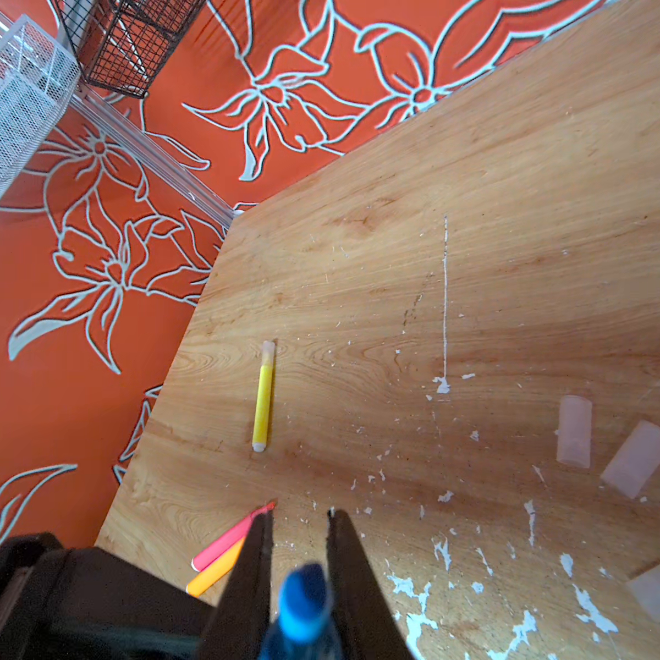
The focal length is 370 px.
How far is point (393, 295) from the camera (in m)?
0.380
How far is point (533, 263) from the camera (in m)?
0.287
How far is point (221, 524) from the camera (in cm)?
40.8
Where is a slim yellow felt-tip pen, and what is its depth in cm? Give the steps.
Location: (267, 345)
Endpoints: (258, 451), (269, 340)
Apparent size = √((269 - 258)² + (451 - 340)²) = 112 px
Real size ≈ 13.7 cm
Distance from the camera = focal length × real size / apparent size = 370 × 13.7 / 112 = 45.3 cm
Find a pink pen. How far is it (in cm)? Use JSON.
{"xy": [201, 557], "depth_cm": 39.0}
